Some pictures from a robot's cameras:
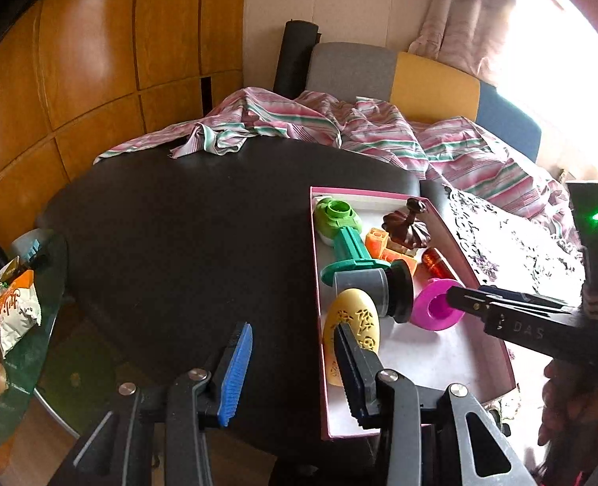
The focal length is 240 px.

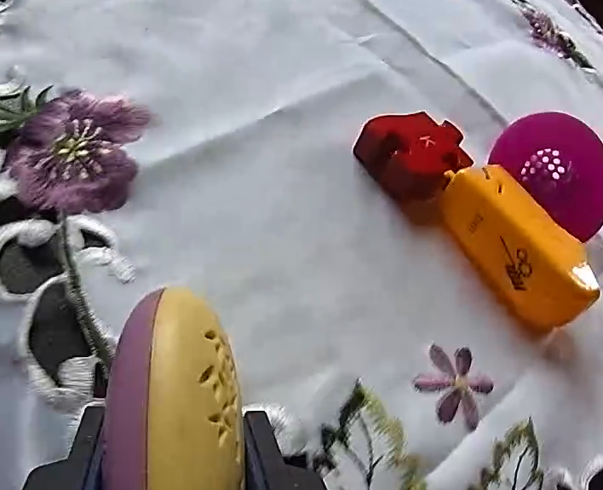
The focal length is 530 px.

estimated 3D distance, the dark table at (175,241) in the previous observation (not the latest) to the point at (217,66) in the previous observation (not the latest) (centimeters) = 121
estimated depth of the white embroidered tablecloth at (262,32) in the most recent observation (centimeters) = 24
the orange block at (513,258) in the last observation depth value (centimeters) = 18
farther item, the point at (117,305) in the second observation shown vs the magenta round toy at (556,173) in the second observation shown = magenta round toy at (556,173) in the second observation shown
